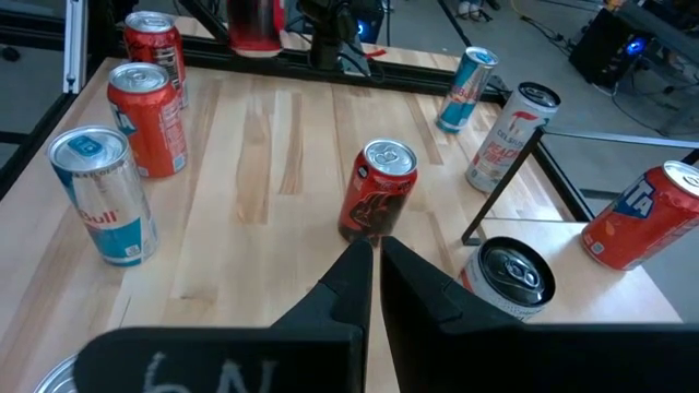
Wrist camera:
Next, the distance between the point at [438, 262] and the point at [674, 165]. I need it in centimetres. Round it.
About 26 cm, straight-line.
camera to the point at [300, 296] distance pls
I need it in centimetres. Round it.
Roughly 36 cm.
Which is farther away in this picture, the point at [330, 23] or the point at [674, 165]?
That would be the point at [330, 23].
